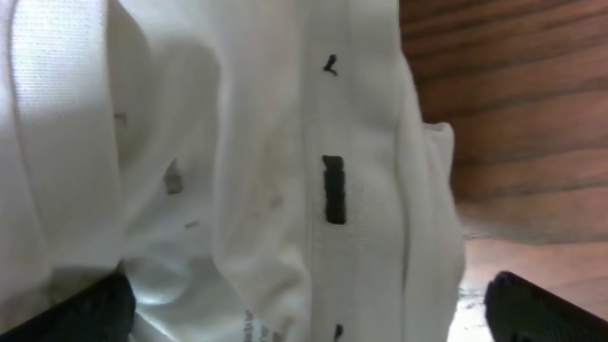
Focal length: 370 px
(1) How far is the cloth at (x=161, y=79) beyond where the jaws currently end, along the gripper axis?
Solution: 0.6 in
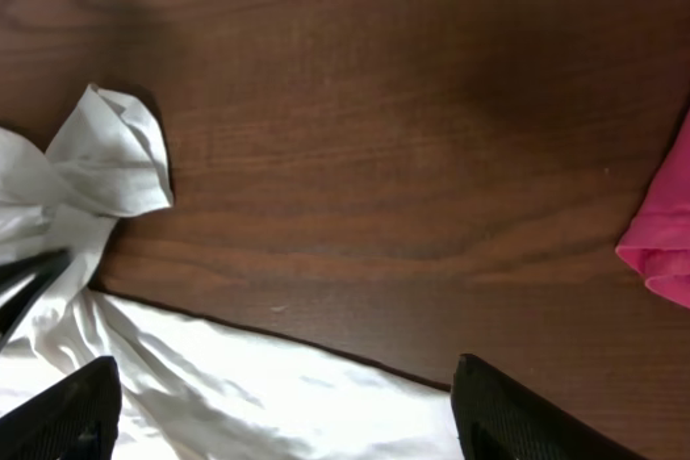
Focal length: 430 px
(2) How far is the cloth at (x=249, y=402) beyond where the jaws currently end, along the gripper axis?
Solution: 5.6 in
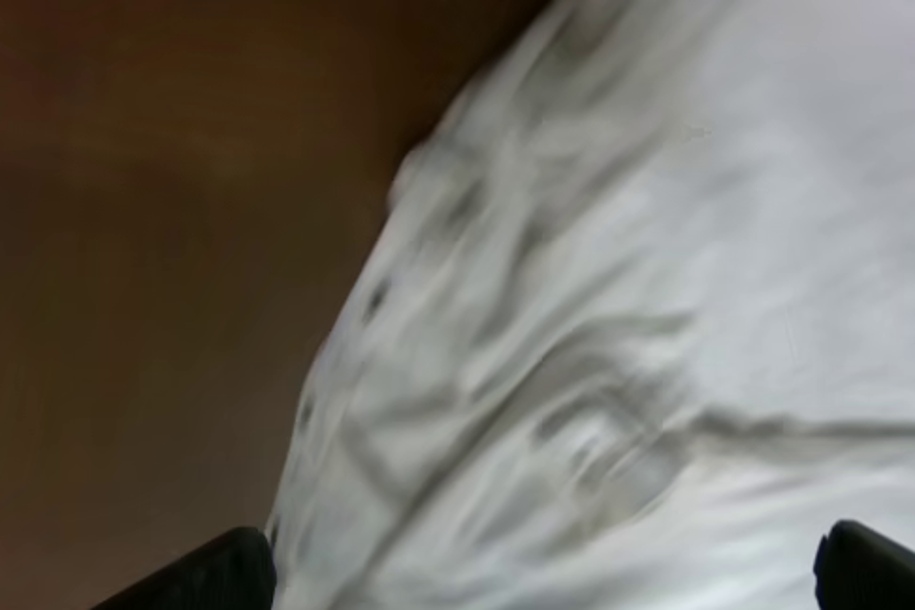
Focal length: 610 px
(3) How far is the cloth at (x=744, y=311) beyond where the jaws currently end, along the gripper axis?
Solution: 8.0 in
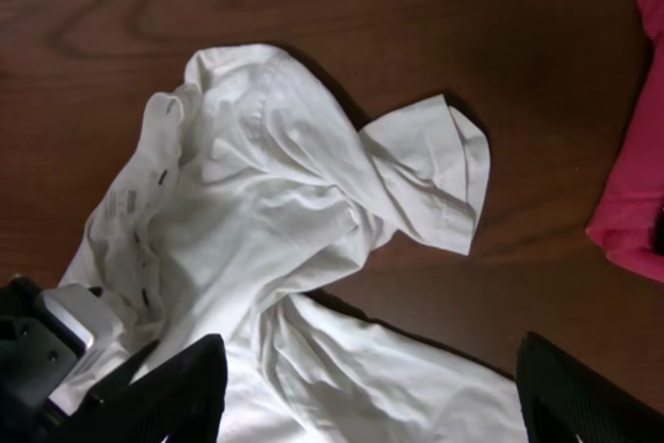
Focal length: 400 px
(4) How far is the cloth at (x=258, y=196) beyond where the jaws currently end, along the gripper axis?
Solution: 9.2 in
